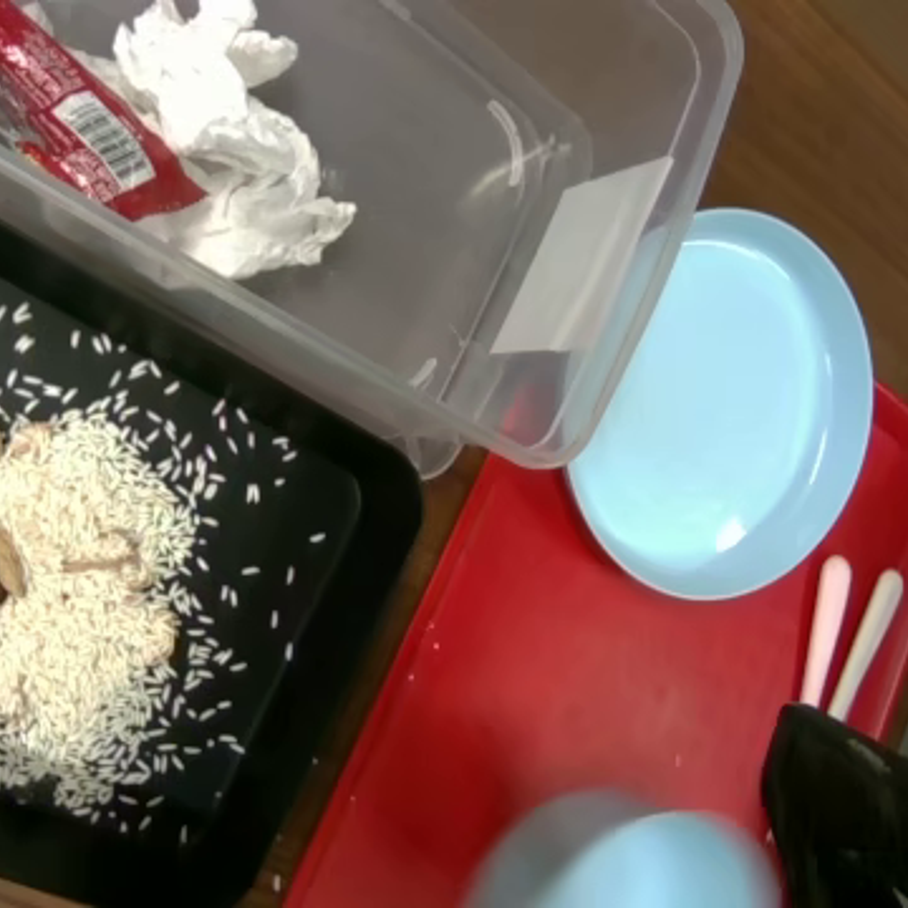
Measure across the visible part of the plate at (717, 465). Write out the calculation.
True size ≈ 18.9 cm
Edges: (656, 585), (824, 252)
Size in the image = sqrt((824 - 656)^2 + (585 - 252)^2) = 373 px
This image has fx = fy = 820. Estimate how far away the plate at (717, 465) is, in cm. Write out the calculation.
Depth = focal length * true size / size in the image = 820 * 18.9 / 373 = 41.5 cm
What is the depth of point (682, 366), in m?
0.402
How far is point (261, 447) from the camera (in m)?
0.327
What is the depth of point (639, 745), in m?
0.403
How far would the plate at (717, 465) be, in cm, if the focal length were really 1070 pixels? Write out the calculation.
Depth = focal length * true size / size in the image = 1070 * 18.9 / 373 = 54.2 cm
